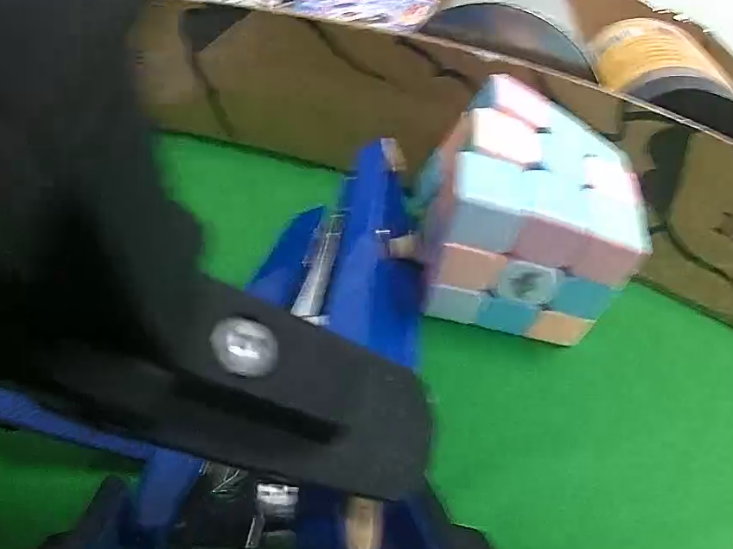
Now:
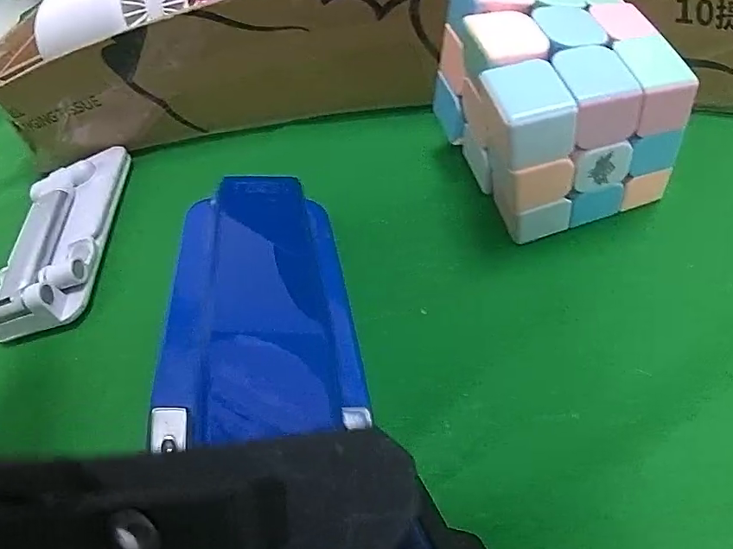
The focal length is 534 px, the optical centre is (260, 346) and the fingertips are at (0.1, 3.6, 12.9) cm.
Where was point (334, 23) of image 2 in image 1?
[425, 95]
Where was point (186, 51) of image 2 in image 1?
[270, 51]
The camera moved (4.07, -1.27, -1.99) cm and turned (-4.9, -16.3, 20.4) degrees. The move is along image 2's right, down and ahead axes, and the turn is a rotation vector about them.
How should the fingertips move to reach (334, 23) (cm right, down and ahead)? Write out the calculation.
Match in image 1: (425, 95)
Lens distortion: large, but it has little effect on this depth
Corrected for the turn = (425, 95) rotated by (4.9, 16.3, -20.4) degrees = (492, -76)
Shift in x = 492 - 334 = 158 px
Pixels from centre = 492 - 260 = 232 px
Depth = (focal length · move right - pixels from centre · move ahead) / shift = (534 · 4.07 - 232 · (-1.99)) / 158 = (2173.38 - (-461.68)) / 158 = 2635.06 / 158 = 16.7 cm
Right of the camera ≈ 2.7 cm
Down from the camera ≈ -11.8 cm
From the fingertips = (right, down, depth) - fingertips = (2.7, -11.8, 16.7) - (0.1, 3.6, 12.9) = (2.6, -15.4, 3.8) cm
Between the fingers? no
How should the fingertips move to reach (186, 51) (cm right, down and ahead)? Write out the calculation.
Match in image 1: (270, 51)
Lens distortion: large, but it has little effect on this depth
Corrected for the turn = (270, 51) rotated by (4.9, 16.3, -20.4) degrees = (306, -29)
Shift in x = 306 - 186 = 120 px
Pixels from centre = 306 - 260 = 46 px
Depth = (focal length · move right - pixels from centre · move ahead) / shift = (534 · 4.07 - 46 · (-1.99)) / 120 = (2173.38 - (-91.54)) / 120 = 2264.92 / 120 = 18.9 cm
Right of the camera ≈ -3.0 cm
Down from the camera ≈ -11.9 cm
From the fingertips = (right, down, depth) - fingertips = (-3.0, -11.9, 18.9) - (0.1, 3.6, 12.9) = (-3.1, -15.5, 6.0) cm
Between the fingers? no
